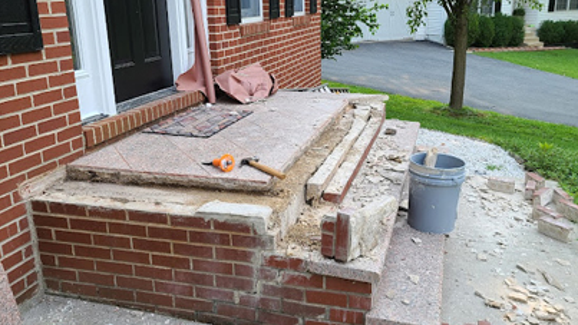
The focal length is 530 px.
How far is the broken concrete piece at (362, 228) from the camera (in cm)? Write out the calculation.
Endpoints: (394, 197), (336, 260)
Real span ≈ 39.6 cm
Span in the image = √((394 − 336)² + (260 − 197)²) = 86 px
Distance from the camera = focal length × real span / span in the image = 530 × 39.6 / 86 = 244.0 cm
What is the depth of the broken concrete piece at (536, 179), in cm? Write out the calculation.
Endpoints: (525, 174), (545, 184)
Real span ≈ 21.2 cm
Span in the image = √((545 − 525)² + (184 − 174)²) = 22 px
Distance from the camera = focal length × real span / span in the image = 530 × 21.2 / 22 = 510.7 cm
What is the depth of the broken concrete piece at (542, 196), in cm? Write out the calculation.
Endpoints: (533, 196), (552, 196)
Real span ≈ 16.0 cm
Span in the image = 552 − 533 = 19 px
Distance from the camera = focal length × real span / span in the image = 530 × 16.0 / 19 = 446.3 cm
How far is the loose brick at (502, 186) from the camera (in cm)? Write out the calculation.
Endpoints: (486, 182), (515, 187)
Real span ≈ 26.7 cm
Span in the image = √((515 − 486)² + (187 − 182)²) = 29 px
Distance from the camera = focal length × real span / span in the image = 530 × 26.7 / 29 = 488.0 cm
